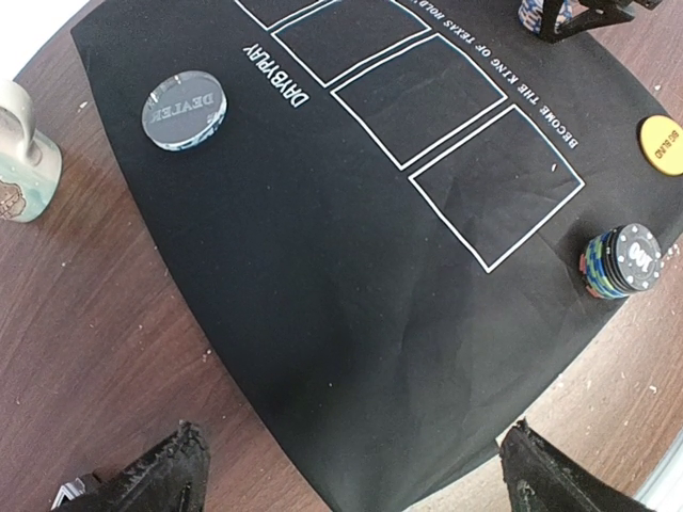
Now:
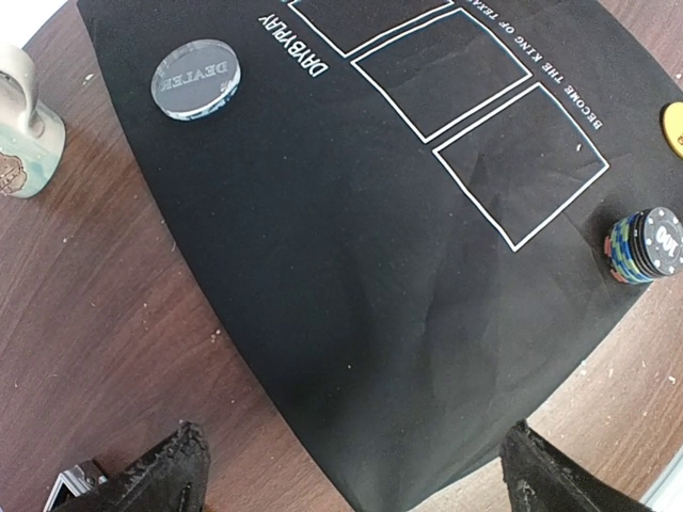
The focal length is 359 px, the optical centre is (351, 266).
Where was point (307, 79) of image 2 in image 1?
[289, 109]
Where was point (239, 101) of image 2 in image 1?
[225, 132]
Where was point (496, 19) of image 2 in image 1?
[473, 43]
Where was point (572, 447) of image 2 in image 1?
hidden
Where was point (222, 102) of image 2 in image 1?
[210, 132]
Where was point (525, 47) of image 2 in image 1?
[501, 69]
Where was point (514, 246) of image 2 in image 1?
[488, 268]
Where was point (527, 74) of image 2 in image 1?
[503, 96]
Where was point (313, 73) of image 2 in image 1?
[294, 103]
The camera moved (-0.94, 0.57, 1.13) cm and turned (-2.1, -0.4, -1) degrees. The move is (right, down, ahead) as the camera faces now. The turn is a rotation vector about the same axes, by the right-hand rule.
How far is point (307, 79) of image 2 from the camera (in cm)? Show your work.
Same point in image 1: (289, 109)
Lens distortion: too large to triangulate
Depth ~ 19.7 cm
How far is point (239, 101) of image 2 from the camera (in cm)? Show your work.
Same point in image 1: (225, 132)
Lens distortion: too large to triangulate
Depth ~ 19.7 cm
